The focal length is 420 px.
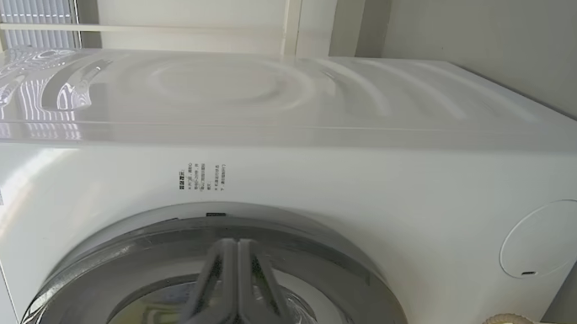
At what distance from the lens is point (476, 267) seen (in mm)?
483

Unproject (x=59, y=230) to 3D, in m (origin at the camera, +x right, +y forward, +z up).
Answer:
(-0.232, 0.387, -0.069)

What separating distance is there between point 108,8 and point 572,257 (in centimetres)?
108.7

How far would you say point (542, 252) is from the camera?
1.597ft

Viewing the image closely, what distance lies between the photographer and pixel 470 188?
17.09 inches

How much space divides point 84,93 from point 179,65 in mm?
168

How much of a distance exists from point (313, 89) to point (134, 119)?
0.240m

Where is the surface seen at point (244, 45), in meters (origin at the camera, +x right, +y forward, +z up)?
(-0.121, 1.146, 0.318)

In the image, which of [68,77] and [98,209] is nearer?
[98,209]

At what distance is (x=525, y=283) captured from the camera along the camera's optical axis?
506 millimetres

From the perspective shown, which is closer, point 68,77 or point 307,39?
point 68,77

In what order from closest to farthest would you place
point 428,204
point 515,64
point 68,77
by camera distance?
point 428,204
point 68,77
point 515,64

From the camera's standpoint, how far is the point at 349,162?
1.311ft

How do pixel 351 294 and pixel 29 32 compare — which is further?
pixel 29 32

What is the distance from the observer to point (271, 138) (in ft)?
1.304

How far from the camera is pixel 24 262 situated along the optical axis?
398mm

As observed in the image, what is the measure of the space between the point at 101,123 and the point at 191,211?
127mm

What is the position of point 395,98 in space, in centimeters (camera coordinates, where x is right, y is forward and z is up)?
(13.0, 53.9, 7.7)

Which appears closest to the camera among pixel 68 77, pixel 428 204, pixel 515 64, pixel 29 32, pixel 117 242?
pixel 117 242

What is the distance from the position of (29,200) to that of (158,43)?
2.697 feet

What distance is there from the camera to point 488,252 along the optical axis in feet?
1.562

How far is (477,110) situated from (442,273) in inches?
7.70

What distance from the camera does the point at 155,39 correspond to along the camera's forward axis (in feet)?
3.589
